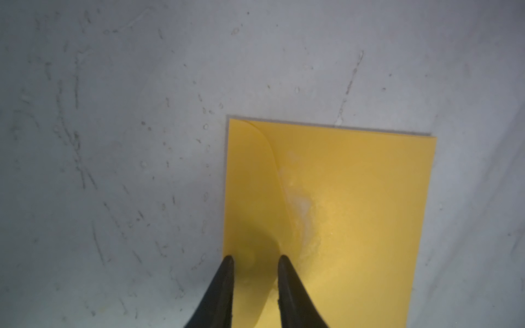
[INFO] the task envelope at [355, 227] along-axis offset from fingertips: 1.2 cm.
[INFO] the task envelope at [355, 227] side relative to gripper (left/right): Right.
